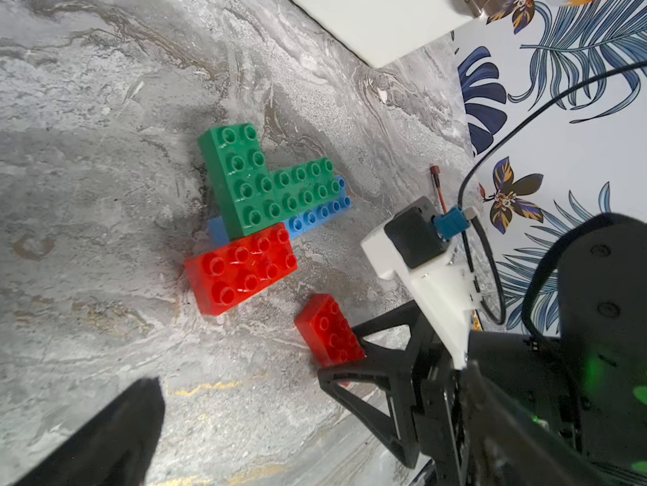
### How far in the gripper's pointing direction does the scattered lego @ (321, 323) lie beyond the fingertips (mm)?
roughly 125mm

### up or down, end-effector frame, gripper line to the green brick @ (235, 161), how far
Report lengths in mm.
up: 27mm

### how much to nudge the hand left or right for the green brick @ (235, 161)
Report lengths in mm.
left: 47mm

### How far should the hand move laterally to line up with the scattered lego @ (321, 323) (mm)?
right: 7mm

### depth from camera for the green brick @ (235, 161)
Report lengths in mm.
roughly 195mm

